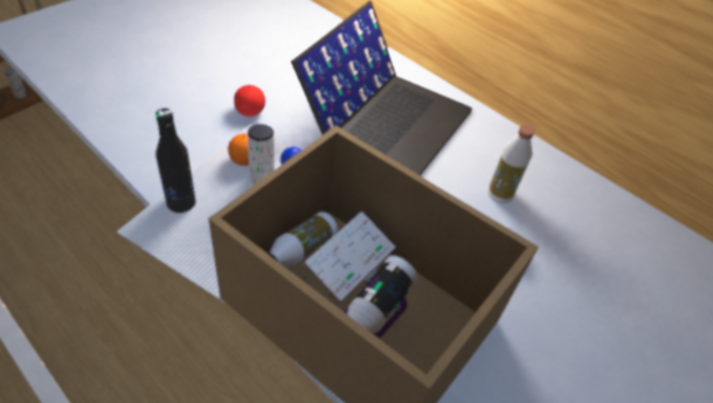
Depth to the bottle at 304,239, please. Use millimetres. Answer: 995
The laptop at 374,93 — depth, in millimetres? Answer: 1429
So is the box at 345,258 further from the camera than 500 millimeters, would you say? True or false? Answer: True
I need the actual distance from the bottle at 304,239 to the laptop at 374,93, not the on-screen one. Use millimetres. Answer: 566
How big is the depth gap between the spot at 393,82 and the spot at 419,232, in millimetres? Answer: 462
